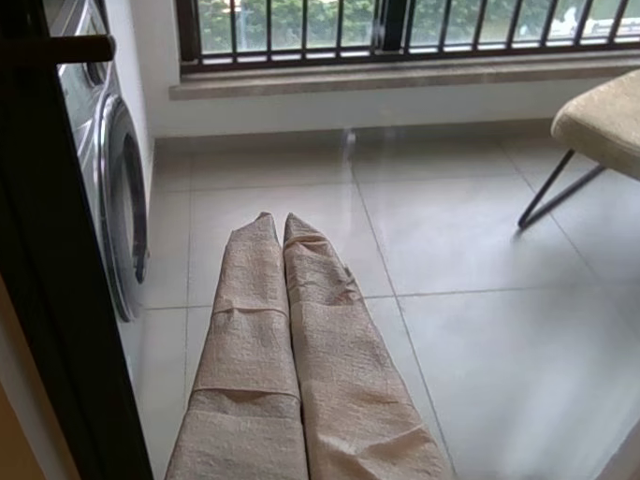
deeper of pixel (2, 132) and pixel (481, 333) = pixel (481, 333)
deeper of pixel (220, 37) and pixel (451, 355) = pixel (220, 37)
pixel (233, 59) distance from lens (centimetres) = 215
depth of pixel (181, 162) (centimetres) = 212
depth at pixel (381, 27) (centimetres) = 217
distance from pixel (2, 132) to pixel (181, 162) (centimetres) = 160
